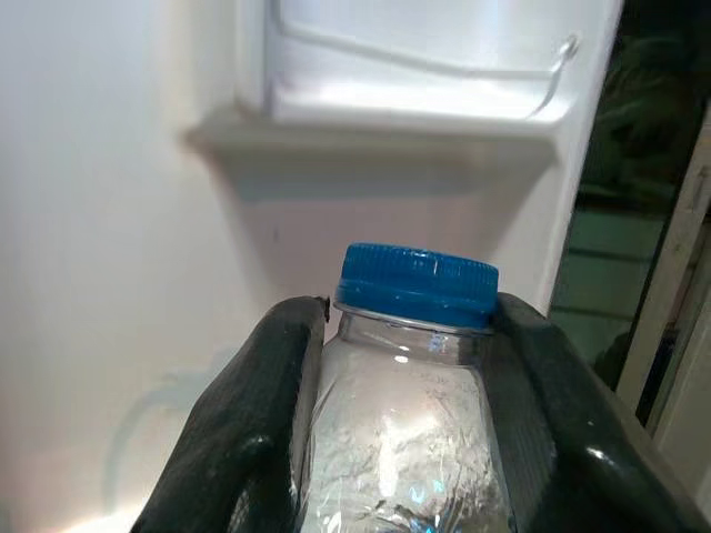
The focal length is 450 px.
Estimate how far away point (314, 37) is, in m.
0.198
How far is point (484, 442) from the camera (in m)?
0.081
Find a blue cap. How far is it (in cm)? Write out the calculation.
Location: (418, 283)
Edges: (341, 271), (497, 299)
Apparent span = √((497 − 341)² + (299 − 271)²) = 158 px
True span ≈ 3.1 cm
Distance from the camera = focal length × true span ÷ apparent span = 450 × 3.1 ÷ 158 = 8.8 cm
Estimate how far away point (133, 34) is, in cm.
17.8
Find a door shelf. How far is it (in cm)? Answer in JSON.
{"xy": [378, 117], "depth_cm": 19.5}
